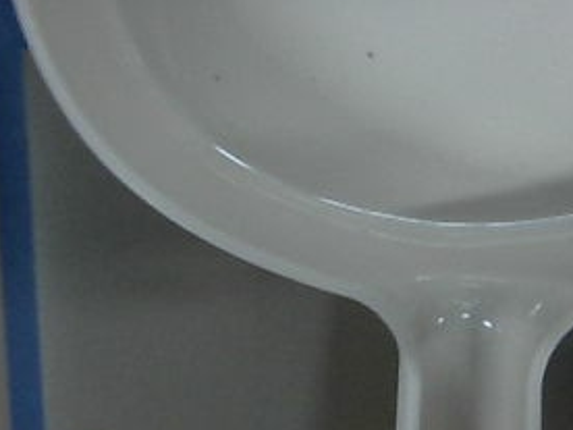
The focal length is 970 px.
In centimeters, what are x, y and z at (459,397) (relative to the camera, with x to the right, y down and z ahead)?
(3.9, 4.1, 21.6)

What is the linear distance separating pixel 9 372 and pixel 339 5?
137mm

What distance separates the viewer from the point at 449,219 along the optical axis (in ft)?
0.866

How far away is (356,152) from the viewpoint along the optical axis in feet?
0.865

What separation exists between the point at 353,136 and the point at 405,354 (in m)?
0.068

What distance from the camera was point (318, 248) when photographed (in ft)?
0.832

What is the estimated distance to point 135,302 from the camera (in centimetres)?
27.3

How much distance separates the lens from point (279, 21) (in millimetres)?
261

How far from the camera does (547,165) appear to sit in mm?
262

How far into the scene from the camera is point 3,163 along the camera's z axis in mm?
271

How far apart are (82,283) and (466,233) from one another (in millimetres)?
107

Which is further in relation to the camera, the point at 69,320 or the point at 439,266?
the point at 69,320

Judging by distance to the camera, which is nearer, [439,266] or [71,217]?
[439,266]

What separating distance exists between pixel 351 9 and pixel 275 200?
5.5 centimetres

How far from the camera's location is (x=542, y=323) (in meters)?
0.225

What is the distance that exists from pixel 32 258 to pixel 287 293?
0.071 m

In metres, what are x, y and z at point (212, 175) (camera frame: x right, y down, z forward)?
(-0.020, -0.011, 0.261)

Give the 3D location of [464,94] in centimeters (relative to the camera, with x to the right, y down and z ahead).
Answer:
(4.8, -3.3, 26.1)

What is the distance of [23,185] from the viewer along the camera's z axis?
0.271 meters

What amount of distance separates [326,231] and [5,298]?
9.2 cm

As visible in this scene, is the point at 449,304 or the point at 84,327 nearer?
the point at 449,304
